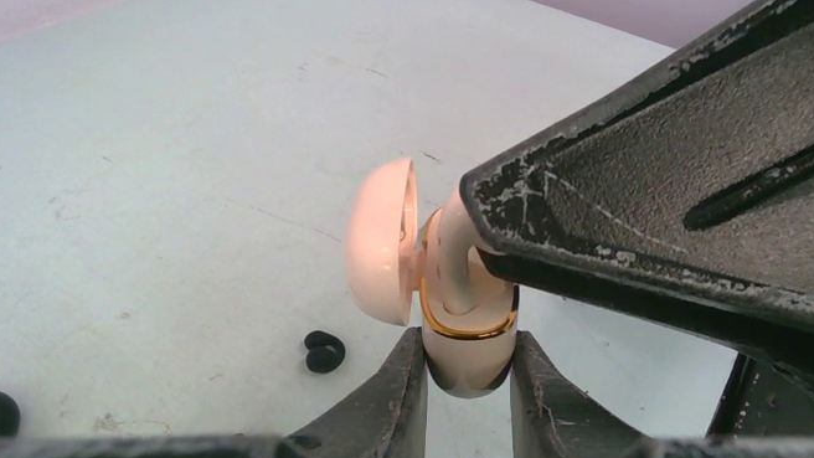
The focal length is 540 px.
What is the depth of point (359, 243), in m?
0.112
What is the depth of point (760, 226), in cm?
8.2
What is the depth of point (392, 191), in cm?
12.4
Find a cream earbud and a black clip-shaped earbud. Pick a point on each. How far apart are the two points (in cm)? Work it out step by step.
Cream earbud: at (393, 267), depth ~ 10.9 cm
Black clip-shaped earbud: at (324, 345), depth ~ 30.7 cm
Gap across the image ~ 8.4 cm
Depth gap = 30.7 - 10.9 = 19.8 cm
Distance = sqrt(gap across the image**2 + depth gap**2) = sqrt(8.4**2 + 19.8**2) = 21.5 cm
